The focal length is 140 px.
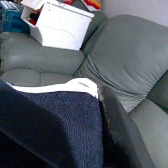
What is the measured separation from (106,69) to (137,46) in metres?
0.209

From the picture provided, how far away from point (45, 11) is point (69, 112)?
893 mm

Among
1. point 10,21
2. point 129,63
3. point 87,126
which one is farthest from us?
point 10,21

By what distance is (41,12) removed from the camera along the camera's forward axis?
80.6 centimetres

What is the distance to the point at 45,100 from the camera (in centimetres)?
7.4

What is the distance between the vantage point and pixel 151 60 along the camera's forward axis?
0.724m

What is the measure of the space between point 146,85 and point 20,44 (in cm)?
77.9

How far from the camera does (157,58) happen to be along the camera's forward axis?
0.715 m

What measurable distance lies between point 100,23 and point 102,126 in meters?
1.235

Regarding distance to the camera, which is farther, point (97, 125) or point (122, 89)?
point (122, 89)

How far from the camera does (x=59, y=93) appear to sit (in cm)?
7.8

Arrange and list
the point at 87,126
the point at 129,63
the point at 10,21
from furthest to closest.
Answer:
1. the point at 10,21
2. the point at 129,63
3. the point at 87,126

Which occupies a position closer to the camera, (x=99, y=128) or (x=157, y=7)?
(x=99, y=128)

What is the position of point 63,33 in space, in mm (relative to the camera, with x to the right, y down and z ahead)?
(-144, -346, 957)

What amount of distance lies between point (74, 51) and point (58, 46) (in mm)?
123

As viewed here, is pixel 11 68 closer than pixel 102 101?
No

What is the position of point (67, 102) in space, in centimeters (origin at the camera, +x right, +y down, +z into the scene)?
(-0.9, 0.9, 7.3)

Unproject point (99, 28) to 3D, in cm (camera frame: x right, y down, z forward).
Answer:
(11.6, -42.7, 107.5)

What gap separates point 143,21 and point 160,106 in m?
0.478

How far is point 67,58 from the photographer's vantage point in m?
0.994

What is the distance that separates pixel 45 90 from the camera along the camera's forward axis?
0.264 feet

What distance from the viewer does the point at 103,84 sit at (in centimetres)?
84.7

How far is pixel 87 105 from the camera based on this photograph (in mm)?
70
